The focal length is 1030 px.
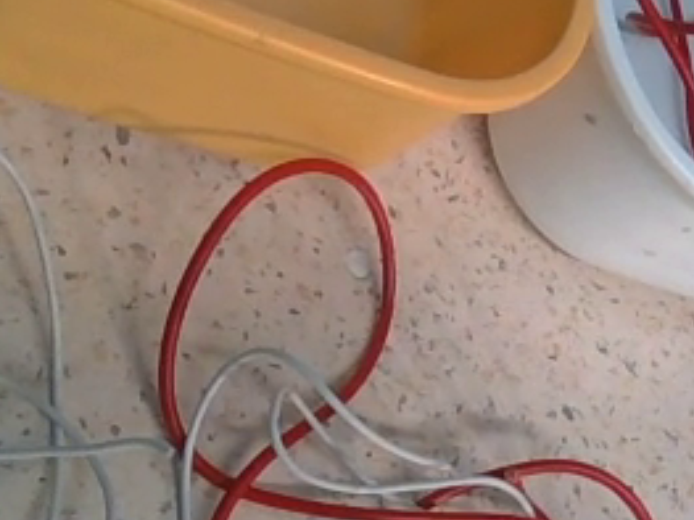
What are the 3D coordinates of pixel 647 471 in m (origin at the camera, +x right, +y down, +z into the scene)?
(0.086, 0.060, 0.284)

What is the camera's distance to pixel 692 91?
1.136 feet

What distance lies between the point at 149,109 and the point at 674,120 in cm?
19.3

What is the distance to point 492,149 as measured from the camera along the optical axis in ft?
0.96

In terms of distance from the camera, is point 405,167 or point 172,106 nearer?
point 172,106

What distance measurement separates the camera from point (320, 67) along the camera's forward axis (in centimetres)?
19.2

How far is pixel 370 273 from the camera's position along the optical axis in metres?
0.26

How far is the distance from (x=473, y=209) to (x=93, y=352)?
0.12 meters

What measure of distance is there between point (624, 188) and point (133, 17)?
12.9 centimetres

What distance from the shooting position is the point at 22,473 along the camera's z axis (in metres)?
0.20

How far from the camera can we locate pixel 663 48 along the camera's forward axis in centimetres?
35.3

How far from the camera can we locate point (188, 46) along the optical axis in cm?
19.2

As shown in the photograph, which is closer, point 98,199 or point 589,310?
point 98,199

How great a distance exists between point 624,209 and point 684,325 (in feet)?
0.24

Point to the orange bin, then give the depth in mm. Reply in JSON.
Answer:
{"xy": [196, 32], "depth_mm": 188}

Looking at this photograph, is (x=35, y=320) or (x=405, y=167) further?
(x=405, y=167)

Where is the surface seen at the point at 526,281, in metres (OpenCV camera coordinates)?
(0.051, 0.006, 0.287)

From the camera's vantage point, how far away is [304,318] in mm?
247
